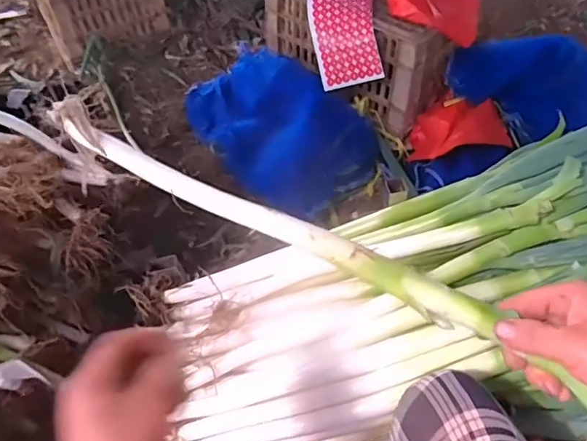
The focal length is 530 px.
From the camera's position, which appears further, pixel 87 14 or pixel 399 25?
pixel 87 14

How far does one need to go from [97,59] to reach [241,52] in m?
0.443

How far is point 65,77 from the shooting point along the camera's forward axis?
5.002 ft

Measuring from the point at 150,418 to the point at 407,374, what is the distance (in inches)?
13.01

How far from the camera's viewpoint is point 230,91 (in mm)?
1420

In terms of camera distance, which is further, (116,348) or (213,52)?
(213,52)

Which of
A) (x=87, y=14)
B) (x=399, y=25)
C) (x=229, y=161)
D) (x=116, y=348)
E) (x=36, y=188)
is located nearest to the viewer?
(x=116, y=348)

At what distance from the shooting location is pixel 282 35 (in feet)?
4.568

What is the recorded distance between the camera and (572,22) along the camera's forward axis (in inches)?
69.27

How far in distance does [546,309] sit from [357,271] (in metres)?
0.136

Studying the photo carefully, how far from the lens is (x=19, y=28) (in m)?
1.723

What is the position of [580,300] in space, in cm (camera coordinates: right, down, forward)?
(19.3, 5.3, 35.6)

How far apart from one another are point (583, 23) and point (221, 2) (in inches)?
48.99

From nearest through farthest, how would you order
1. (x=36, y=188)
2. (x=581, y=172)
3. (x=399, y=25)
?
(x=581, y=172), (x=36, y=188), (x=399, y=25)

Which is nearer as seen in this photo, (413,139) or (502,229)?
(502,229)

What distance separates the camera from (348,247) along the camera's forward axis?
15.99 inches

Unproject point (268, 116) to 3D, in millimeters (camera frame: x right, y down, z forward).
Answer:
(-63, -267, 1338)

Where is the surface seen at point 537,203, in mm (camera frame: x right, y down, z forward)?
(276, -20, 589)

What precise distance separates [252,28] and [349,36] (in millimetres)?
575

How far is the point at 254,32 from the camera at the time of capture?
5.562 ft

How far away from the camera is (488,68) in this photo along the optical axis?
4.024ft

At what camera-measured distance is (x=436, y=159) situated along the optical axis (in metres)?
1.197

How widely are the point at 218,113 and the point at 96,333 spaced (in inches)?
24.75
